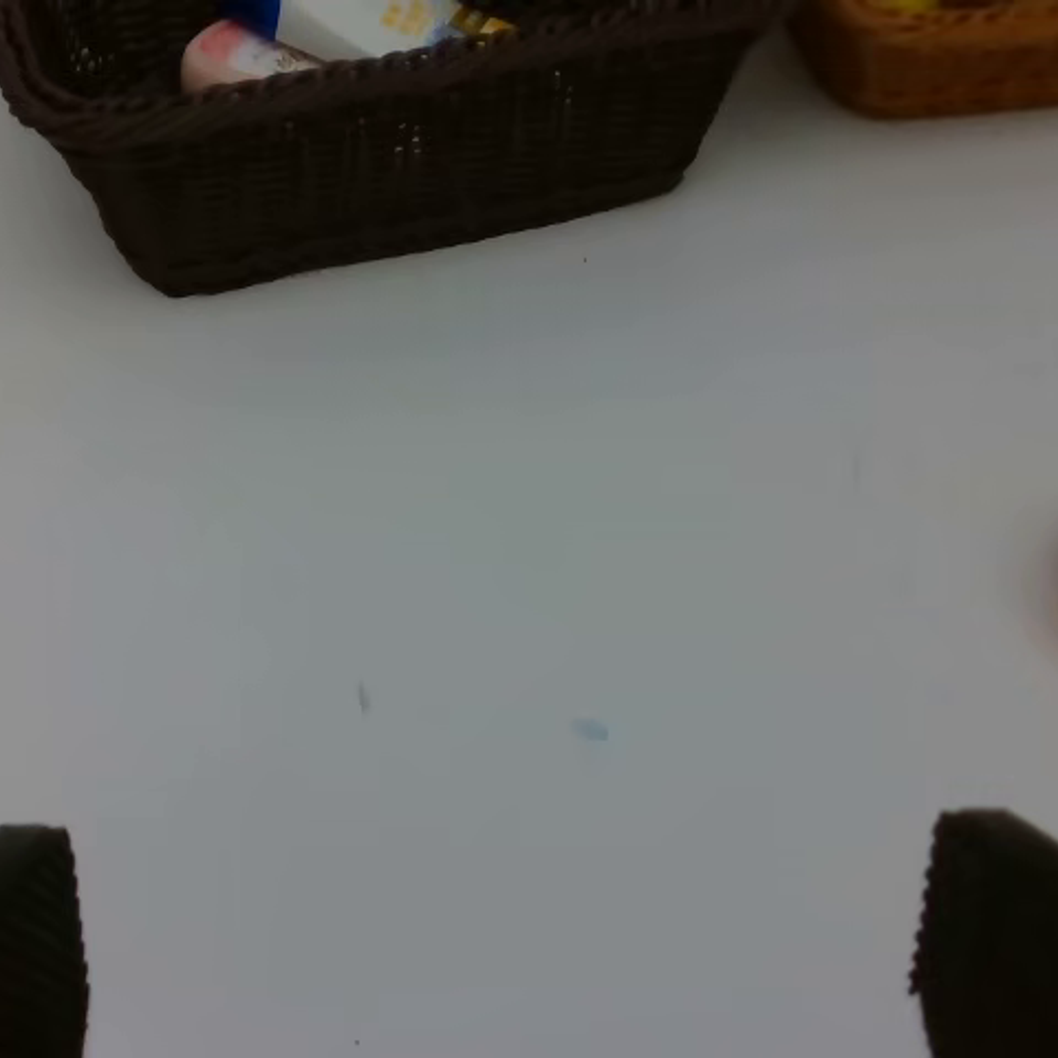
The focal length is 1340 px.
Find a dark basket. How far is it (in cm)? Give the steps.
Location: (578, 111)
Edge pixels: (56, 147), (697, 147)
Size in pixels = 697 - 56 = 641 px
True size: about 25.4 cm
Depth = focal length * true size / size in pixels = 1340 * 25.4 / 641 = 53.1 cm
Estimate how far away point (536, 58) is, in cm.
47.4
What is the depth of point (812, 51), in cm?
62.4
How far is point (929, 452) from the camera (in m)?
0.49
